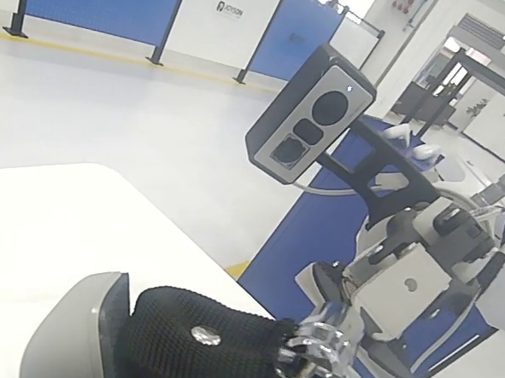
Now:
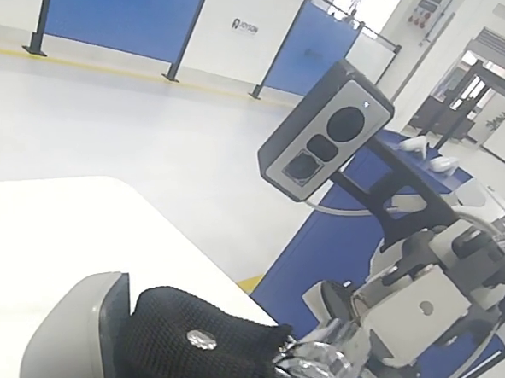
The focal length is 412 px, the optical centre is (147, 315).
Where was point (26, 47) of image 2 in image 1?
[7, 28]
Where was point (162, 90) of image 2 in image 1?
[146, 74]
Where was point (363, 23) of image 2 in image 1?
[347, 7]
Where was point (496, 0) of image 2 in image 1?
out of view
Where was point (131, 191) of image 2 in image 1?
[119, 178]
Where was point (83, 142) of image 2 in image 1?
[67, 126]
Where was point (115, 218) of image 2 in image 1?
[104, 204]
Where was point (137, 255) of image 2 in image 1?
[127, 242]
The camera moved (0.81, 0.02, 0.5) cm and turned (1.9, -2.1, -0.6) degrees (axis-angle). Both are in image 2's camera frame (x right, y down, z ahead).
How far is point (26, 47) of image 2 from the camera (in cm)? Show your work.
Same point in image 1: (7, 28)
Lens distortion: too large to triangulate
Estimated depth ≈ 311.3 cm
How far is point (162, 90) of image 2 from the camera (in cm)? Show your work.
Same point in image 1: (146, 74)
Lens distortion: small
Corrected for the turn = (146, 74) rotated by (-1.9, 2.1, 0.6) degrees = (163, 92)
Shift in y = 92 - 90 = 2 px, too small to triangulate
Estimated depth ≈ 372.4 cm
